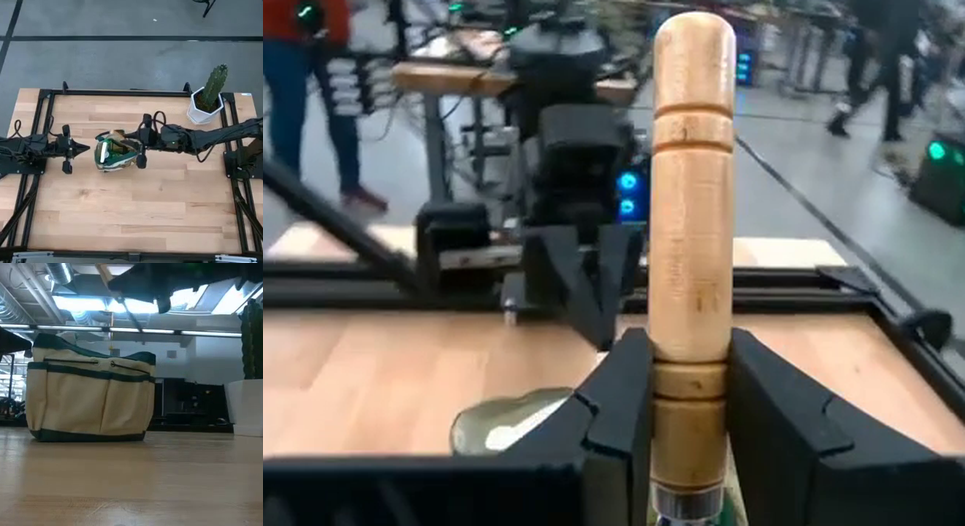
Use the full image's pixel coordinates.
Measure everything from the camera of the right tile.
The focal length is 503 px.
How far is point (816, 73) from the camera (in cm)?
574.6
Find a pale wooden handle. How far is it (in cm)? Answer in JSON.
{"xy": [693, 177], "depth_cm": 9.7}
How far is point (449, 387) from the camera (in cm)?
42.6
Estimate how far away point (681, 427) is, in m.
0.094
